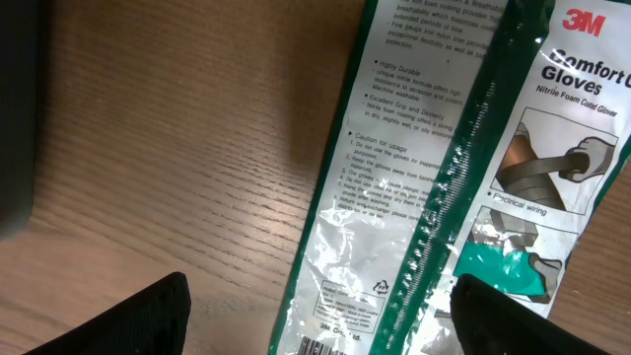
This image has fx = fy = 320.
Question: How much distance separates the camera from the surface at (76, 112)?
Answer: 17.1 cm

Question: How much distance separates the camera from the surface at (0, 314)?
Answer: 20.8 cm

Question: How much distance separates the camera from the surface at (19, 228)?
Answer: 18.2 cm

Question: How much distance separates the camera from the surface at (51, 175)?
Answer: 18.1 cm

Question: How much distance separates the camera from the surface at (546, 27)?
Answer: 12.8 cm

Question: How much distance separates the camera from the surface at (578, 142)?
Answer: 13.8 cm

